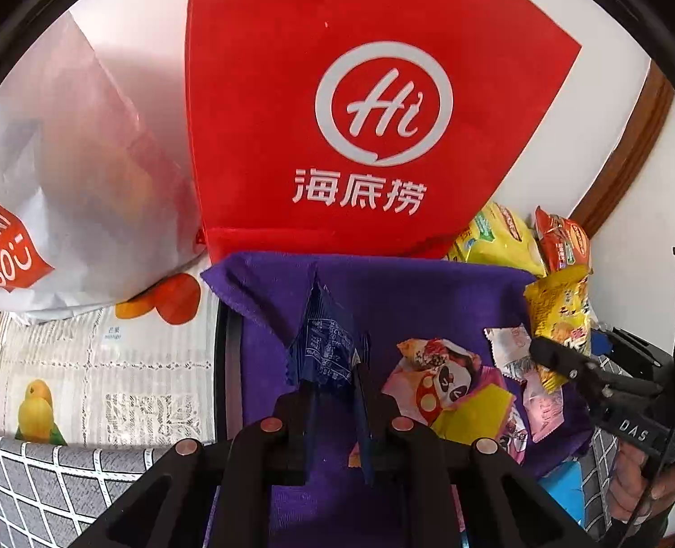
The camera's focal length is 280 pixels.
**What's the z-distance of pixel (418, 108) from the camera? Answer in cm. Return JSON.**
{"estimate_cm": 14.0}

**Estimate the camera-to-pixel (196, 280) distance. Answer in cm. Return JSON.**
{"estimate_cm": 21.9}

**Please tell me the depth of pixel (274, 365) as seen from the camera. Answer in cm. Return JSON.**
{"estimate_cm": 17.6}

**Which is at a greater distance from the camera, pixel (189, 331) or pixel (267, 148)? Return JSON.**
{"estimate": "pixel (189, 331)"}

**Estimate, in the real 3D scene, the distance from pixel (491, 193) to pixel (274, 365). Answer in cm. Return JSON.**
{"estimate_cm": 21.6}

